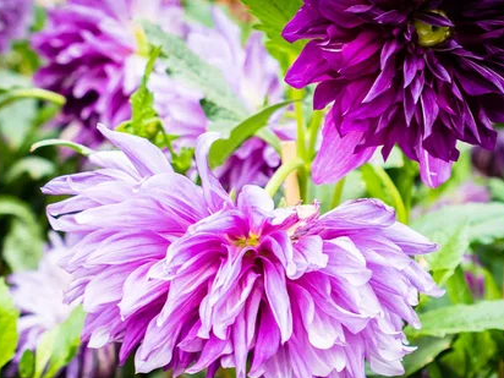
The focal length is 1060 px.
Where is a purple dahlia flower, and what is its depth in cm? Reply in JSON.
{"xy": [235, 278], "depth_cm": 40.8}
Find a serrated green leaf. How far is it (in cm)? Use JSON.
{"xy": [475, 218], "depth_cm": 55.2}
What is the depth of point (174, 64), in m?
0.50
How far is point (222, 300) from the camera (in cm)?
40.5
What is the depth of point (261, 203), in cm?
40.6
